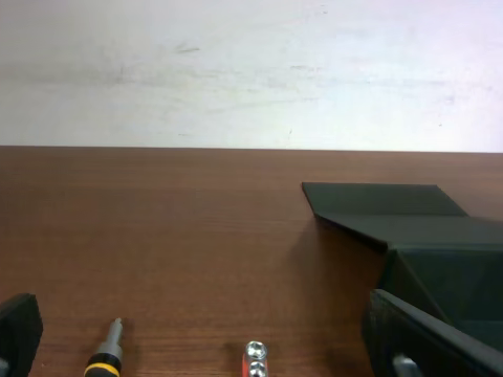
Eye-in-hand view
### Tell me whether the screwdriver is above or below the gripper axis in the wrist view, and how far. Roughly is fine. Reply in plain English.
To line the gripper up with the screwdriver in its own frame, it must move 14 cm down.

### Quick check: fingertips to the screwdriver, along the approach axis, how far? Roughly is fine. Reply in plain English.
Only counting the approach direction, the screwdriver is forward of the fingertip plane by 10 cm.

### Which way must you shift to be aligned with the screwdriver: left or right? Reply in plain English.
Horizontally, the screwdriver is offset from the gripper to the left.

